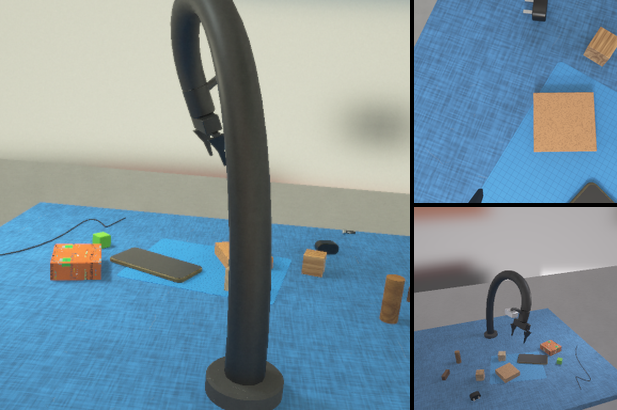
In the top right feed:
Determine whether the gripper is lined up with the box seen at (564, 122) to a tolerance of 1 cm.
no

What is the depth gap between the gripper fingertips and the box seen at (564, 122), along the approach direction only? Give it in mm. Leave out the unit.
174

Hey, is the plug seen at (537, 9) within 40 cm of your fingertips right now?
yes

